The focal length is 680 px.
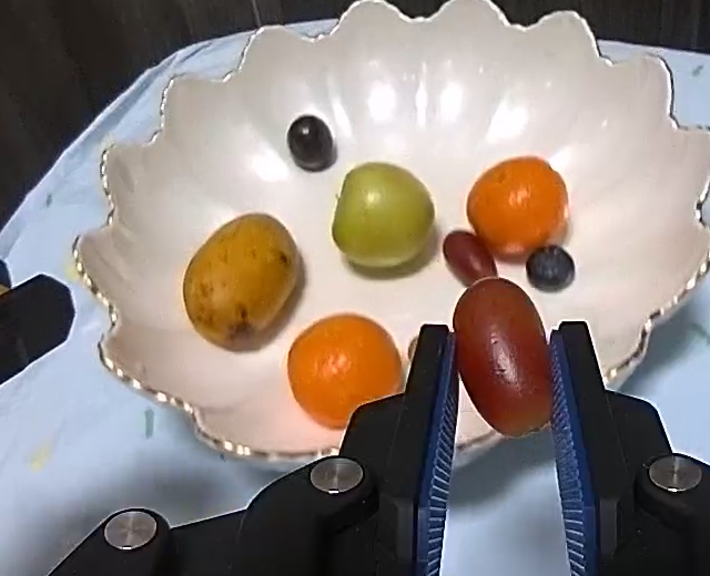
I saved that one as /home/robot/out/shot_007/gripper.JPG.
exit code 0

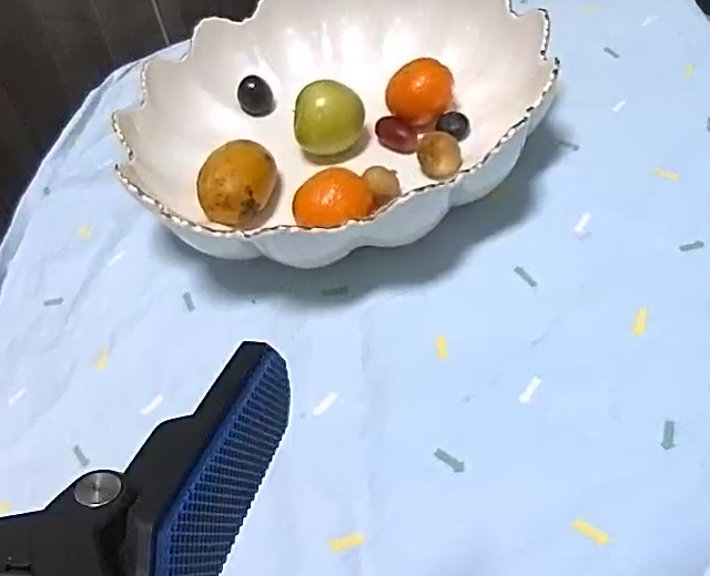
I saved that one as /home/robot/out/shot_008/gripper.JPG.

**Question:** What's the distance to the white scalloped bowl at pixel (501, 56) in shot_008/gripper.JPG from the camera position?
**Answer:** 17 inches

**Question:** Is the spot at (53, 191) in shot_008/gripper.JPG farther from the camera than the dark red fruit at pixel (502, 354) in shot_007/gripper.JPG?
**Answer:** yes

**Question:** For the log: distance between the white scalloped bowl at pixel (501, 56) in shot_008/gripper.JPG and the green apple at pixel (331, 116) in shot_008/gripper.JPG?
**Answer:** 5 inches

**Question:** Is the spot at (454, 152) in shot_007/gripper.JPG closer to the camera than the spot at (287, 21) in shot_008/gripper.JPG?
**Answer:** yes

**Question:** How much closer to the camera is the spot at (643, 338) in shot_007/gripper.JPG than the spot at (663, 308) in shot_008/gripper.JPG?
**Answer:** 4 inches

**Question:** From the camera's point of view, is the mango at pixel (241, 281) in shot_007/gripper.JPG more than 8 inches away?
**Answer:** yes

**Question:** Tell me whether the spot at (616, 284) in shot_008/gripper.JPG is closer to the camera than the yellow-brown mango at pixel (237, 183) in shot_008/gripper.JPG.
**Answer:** yes

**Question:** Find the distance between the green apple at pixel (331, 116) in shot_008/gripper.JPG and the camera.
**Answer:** 16 inches

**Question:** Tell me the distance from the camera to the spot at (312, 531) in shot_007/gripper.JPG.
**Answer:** 3 inches

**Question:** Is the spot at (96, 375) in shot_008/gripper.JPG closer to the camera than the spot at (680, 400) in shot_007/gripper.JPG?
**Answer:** no

